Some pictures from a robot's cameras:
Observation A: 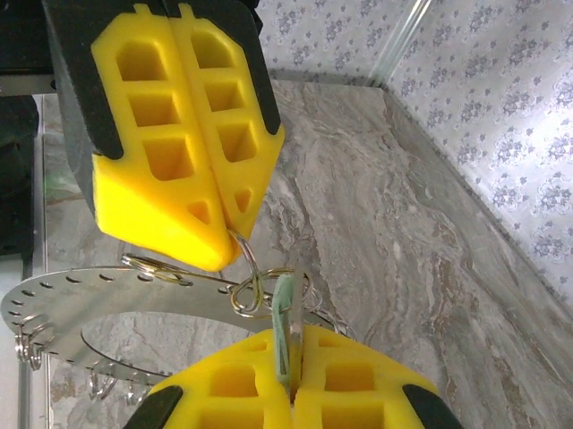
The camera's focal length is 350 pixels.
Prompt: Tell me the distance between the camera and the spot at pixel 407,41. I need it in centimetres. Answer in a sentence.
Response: The distance from the camera to the spot at pixel 407,41 is 82.2 centimetres.

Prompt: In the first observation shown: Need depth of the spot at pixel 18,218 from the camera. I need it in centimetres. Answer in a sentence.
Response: The spot at pixel 18,218 lies at roughly 37.5 centimetres from the camera.

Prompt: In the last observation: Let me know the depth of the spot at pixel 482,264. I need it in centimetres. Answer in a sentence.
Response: The depth of the spot at pixel 482,264 is 57.8 centimetres.

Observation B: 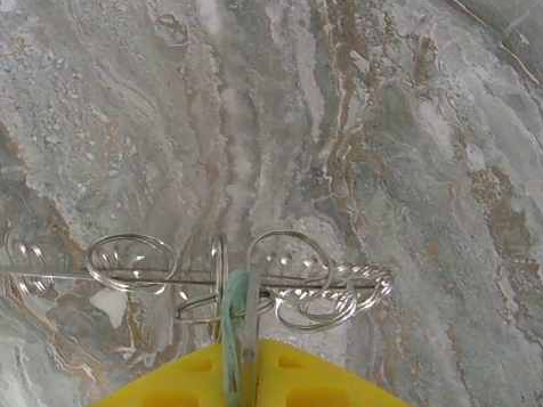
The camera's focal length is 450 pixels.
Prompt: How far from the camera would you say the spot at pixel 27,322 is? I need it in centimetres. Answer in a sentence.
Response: The range from the camera to the spot at pixel 27,322 is 22.8 centimetres.

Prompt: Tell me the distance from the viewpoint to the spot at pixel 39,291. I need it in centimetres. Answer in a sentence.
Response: The camera depth at the spot at pixel 39,291 is 23.0 centimetres.

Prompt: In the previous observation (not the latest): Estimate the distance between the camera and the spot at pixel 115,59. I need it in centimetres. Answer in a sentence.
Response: The estimated depth of the spot at pixel 115,59 from the camera is 7.7 centimetres.

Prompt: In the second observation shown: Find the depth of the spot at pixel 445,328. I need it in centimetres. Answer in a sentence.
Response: The depth of the spot at pixel 445,328 is 27.3 centimetres.

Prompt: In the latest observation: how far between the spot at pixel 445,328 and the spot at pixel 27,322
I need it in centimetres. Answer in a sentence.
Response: As the crow flies, the spot at pixel 445,328 to the spot at pixel 27,322 is 23.7 centimetres.

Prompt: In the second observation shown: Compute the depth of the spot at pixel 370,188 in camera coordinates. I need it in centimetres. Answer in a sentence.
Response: The spot at pixel 370,188 appears at a camera distance of 27.1 centimetres.

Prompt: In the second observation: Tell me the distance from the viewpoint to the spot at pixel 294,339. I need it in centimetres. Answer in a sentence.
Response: The photo places the spot at pixel 294,339 at a depth of 25.5 centimetres.

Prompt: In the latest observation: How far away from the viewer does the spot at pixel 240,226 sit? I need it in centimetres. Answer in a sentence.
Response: Along the camera's viewing axis, the spot at pixel 240,226 is 25.4 centimetres out.

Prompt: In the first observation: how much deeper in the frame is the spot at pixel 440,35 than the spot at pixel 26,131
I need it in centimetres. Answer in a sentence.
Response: Along the optical axis, the spot at pixel 440,35 is offset behind the spot at pixel 26,131 by 42.0 centimetres.

